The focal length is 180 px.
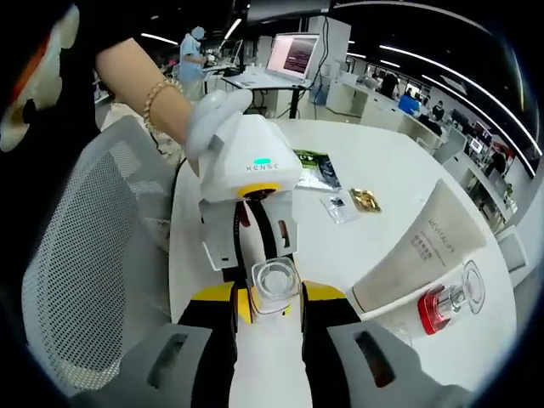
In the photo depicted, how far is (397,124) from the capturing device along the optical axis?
1.818 m

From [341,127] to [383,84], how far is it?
4.004 m

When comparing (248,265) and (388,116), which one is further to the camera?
(388,116)

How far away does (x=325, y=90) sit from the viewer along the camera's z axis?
3154 millimetres

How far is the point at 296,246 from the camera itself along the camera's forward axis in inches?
6.72

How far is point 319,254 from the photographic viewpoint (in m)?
0.251

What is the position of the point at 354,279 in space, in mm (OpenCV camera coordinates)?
(124, 108, 224)

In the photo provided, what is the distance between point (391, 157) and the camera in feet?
1.709

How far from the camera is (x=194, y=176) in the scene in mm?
349

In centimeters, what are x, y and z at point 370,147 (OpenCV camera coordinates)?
(35.7, -20.3, 54.2)

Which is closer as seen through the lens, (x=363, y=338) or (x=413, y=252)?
(x=363, y=338)

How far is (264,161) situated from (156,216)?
285 mm

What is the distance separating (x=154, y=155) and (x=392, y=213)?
51.0 cm

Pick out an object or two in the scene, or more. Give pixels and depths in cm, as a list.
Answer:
- green sachet (314,168): 39.5 cm
- laptop (294,55): 56.1 cm
- round white table (399,178): 42.9 cm

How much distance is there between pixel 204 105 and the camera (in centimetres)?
8.9

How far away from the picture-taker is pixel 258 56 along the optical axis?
3.883 metres

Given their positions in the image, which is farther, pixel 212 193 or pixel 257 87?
pixel 257 87

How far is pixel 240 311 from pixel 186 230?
16.0cm
